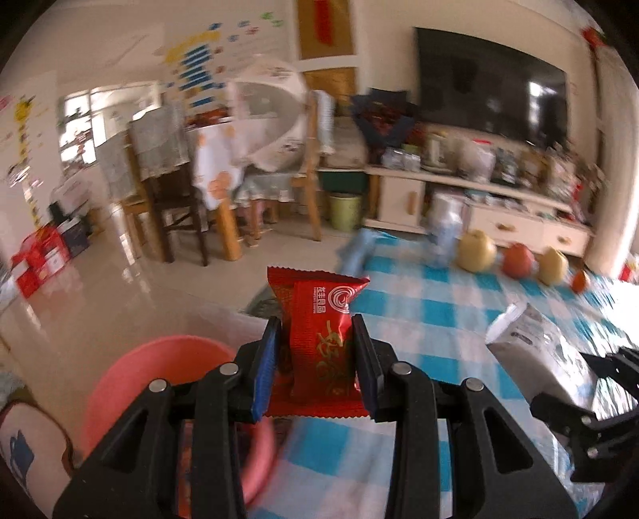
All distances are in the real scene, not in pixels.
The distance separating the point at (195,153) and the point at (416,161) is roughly 1.170 m.
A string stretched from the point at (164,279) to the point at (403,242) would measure 1.348 m.
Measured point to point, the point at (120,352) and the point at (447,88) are 2.315 m apart.
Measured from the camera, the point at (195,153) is 0.991 m away.
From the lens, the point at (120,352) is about 0.793 m away.
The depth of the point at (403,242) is 0.534 m.
